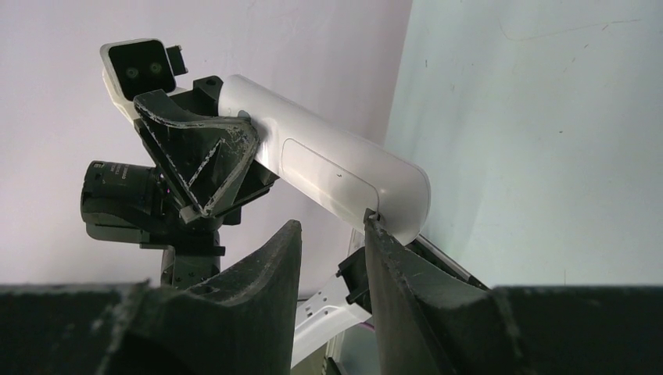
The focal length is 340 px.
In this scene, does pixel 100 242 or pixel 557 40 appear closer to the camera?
pixel 557 40

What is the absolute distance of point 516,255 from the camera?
1.282 feet

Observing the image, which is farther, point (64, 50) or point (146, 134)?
point (64, 50)

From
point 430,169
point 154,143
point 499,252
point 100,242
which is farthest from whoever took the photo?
point 100,242

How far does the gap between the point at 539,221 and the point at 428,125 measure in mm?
246

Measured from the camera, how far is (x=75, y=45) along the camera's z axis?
520 mm

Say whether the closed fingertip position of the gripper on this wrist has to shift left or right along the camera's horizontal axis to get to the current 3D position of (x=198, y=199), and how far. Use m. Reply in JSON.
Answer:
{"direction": "left", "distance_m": 0.089}

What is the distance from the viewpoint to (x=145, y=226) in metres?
0.302

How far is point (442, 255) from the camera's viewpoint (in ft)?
1.664

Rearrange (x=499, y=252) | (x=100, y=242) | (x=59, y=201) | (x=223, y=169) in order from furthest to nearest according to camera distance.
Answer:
(x=100, y=242) > (x=59, y=201) > (x=499, y=252) > (x=223, y=169)

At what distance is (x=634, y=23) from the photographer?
29.2 centimetres

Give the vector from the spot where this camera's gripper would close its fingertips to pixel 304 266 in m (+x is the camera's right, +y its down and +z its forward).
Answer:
(-0.070, 0.167, 0.651)

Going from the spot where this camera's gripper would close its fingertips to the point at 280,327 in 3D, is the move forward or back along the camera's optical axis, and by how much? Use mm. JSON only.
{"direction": "back", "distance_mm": 66}

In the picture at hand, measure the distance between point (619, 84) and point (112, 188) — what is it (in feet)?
1.490

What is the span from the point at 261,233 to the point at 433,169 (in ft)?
1.294

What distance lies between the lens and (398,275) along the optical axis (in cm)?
8.4

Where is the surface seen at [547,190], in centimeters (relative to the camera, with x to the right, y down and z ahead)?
(23.0, 0.1, 35.9)

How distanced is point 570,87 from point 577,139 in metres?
0.055

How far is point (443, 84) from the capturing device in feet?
1.714

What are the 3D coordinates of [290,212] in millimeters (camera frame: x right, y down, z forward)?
(-96, 53, 741)

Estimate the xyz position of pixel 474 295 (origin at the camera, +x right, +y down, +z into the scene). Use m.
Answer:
(0.028, 0.022, 0.068)

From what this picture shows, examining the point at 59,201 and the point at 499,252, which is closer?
the point at 499,252

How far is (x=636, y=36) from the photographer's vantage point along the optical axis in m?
0.289

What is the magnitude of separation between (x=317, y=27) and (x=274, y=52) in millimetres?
94

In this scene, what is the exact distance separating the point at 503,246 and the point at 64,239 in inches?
28.54

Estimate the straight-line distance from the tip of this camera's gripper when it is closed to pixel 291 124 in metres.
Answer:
0.058

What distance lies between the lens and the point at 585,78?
0.326 meters
